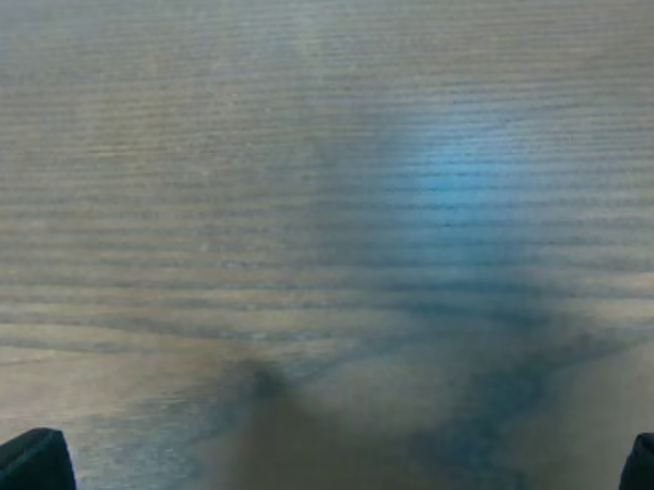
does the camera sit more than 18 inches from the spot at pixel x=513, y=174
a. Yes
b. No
b
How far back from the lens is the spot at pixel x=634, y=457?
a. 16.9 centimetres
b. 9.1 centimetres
b
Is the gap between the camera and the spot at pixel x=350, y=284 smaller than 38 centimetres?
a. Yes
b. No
a
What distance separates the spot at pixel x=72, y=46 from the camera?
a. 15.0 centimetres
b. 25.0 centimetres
b
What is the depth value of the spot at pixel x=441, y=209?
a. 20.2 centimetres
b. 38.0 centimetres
a
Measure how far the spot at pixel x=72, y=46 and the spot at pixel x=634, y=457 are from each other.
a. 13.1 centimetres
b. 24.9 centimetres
b
